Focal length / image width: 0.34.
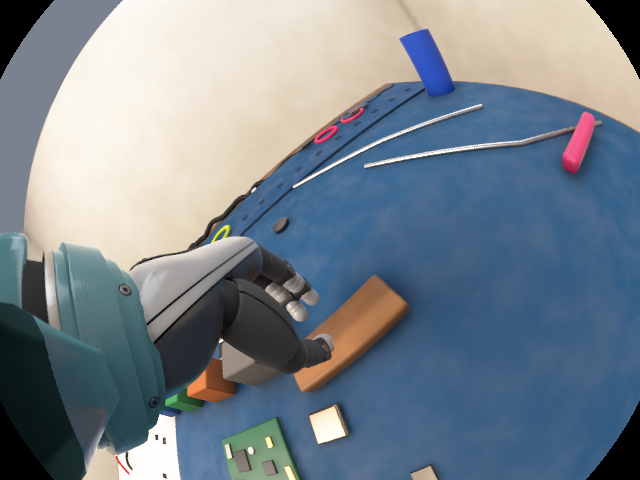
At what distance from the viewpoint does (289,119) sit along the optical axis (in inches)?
46.93

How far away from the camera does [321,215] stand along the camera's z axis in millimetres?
356

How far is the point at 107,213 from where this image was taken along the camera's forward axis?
1057 mm

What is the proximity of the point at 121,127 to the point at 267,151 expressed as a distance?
1.048 m

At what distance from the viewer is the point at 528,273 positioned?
120 millimetres

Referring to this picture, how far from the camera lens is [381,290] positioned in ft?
0.620

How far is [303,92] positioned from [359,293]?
1.334 metres

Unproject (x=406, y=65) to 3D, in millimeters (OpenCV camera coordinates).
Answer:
(635, -1280, 1129)

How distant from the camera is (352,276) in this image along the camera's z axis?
0.796 ft

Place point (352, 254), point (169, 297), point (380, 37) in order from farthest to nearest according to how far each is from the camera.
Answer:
point (380, 37) > point (352, 254) > point (169, 297)

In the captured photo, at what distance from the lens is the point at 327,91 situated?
1.147 metres

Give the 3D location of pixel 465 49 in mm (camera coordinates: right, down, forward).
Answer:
(983, -1287, 803)

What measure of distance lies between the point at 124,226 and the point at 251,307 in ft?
5.986

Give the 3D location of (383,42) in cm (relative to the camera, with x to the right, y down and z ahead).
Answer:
(43.9, -136.5, 100.2)

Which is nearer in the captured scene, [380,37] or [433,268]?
[433,268]

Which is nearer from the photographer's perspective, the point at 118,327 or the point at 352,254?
the point at 118,327

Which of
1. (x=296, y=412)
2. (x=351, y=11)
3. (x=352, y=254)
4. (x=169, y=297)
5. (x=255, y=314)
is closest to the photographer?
(x=169, y=297)

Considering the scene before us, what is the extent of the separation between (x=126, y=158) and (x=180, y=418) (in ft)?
4.954

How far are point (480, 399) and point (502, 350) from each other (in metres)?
0.040

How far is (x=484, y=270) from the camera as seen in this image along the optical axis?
5.95 inches

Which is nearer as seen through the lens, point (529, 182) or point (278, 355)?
point (278, 355)

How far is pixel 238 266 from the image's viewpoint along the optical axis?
9.6cm

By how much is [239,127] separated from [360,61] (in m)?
0.906
